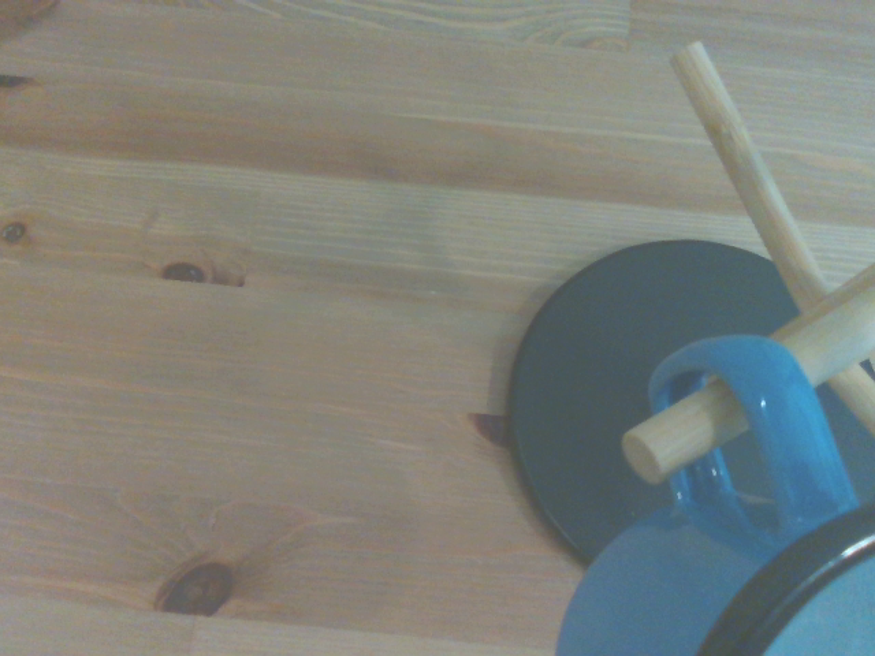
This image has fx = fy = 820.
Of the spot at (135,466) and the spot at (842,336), the spot at (135,466) is lower.
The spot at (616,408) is 16 mm above the work surface.
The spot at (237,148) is 0 mm above the work surface.
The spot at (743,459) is 23 mm above the work surface.
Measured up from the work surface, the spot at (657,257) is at 15 mm.
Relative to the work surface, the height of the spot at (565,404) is 16 mm.
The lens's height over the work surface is 351 mm.
